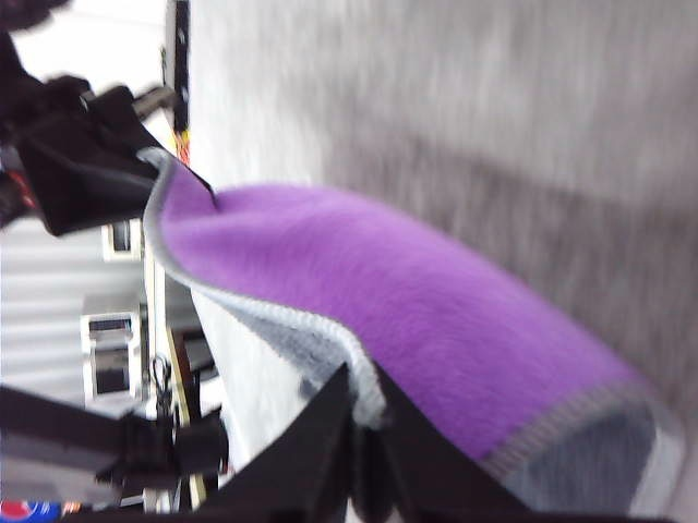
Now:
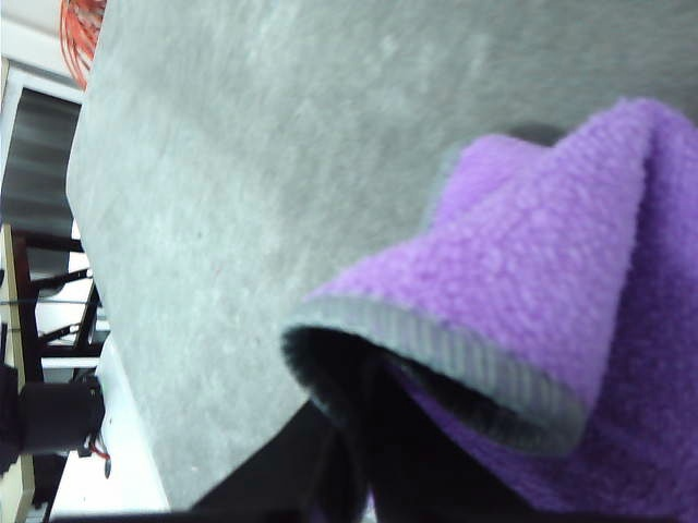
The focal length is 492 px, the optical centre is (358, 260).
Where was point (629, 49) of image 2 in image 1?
[342, 180]
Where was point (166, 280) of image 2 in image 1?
[239, 341]
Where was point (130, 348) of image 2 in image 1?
[232, 392]
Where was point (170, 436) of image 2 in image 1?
[254, 442]
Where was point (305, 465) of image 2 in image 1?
on the gripper
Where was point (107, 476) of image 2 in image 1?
hidden
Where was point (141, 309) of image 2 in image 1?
[232, 364]
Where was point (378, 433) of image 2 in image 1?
on the gripper
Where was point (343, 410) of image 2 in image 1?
on the gripper
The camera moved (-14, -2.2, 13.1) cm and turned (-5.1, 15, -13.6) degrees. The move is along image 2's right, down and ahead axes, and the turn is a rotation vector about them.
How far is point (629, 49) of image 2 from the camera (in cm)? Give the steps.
Same point in image 1: (342, 180)
Lens distortion: small
With the camera's turn undone = (342, 180) rotated by (5.1, -15, 13.6) degrees = (235, 113)
Shift in x = 235 − 629 = -394 px
Pixels from centre = 235 − 358 = -123 px
Depth = (focal length × move right − pixels from centre × move ahead) / shift = (492 × (-14) − (-123) × 13.1) / (-394) = (-6888 − (-1611.3)) / (-394) = -5276.7 / (-394) = 13.4 cm
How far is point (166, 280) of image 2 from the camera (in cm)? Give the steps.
Same point in image 1: (239, 341)
Lens distortion: small
With the camera's turn undone = (239, 341) rotated by (5.1, -15, 13.6) degrees = (80, 254)
Shift in x = 80 − 166 = -86 px
Pixels from centre = 80 − 358 = -278 px
Depth = (focal length × move right − pixels from centre × move ahead) / shift = (492 × (-14) − (-278) × 13.1) / (-86) = (-6888 − (-3641.8)) / (-86) = -3246.2 / (-86) = 37.7 cm
